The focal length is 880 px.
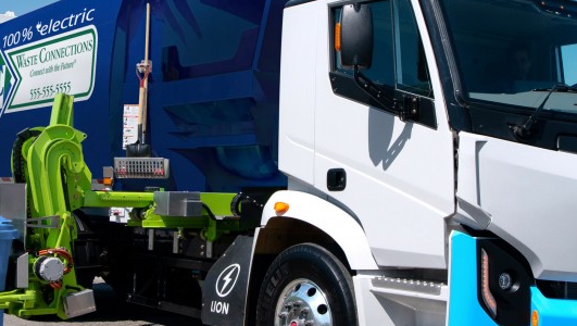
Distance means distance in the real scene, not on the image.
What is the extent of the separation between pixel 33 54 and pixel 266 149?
421 cm

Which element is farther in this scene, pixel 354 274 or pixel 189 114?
pixel 189 114

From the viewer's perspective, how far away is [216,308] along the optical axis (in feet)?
20.5

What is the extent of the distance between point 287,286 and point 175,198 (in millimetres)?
1496

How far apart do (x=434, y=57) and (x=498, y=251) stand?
3.62ft

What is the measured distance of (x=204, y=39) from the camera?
693cm

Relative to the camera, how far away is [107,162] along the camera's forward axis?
7.87m

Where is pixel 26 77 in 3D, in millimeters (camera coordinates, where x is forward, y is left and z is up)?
(9404, 2820, 919)

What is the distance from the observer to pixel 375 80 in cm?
517

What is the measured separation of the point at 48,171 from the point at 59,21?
2.23 metres

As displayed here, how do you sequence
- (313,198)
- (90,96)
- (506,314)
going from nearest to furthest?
(506,314), (313,198), (90,96)

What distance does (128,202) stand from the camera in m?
7.34

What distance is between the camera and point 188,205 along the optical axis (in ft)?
21.9

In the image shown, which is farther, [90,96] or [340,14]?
[90,96]

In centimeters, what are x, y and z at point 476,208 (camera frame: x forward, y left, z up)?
(453, -96, -23)

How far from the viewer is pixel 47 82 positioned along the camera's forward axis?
29.3 ft

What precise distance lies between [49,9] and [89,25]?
1152mm

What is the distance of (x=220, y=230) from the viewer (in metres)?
6.85

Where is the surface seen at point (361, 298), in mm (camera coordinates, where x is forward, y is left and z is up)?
(5027, -413, -768)

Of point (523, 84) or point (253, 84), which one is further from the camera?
point (253, 84)

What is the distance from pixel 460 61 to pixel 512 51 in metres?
0.55

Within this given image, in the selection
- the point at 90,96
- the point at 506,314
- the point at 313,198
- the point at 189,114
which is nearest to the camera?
the point at 506,314

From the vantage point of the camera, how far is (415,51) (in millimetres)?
4957
